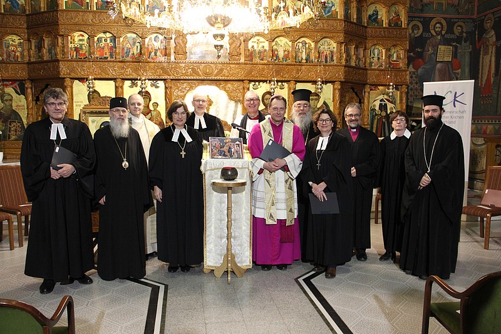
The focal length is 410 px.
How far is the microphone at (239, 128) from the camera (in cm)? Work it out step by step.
Edge pixels: (230, 124), (249, 132)
Physical span across the line of sight ≈ 28.2 cm
Span in the image = √((249 - 230)² + (132 - 124)²) = 21 px
Distance from the camera = focal length · physical span / span in the image = 410 · 28.2 / 21 = 550.6 cm
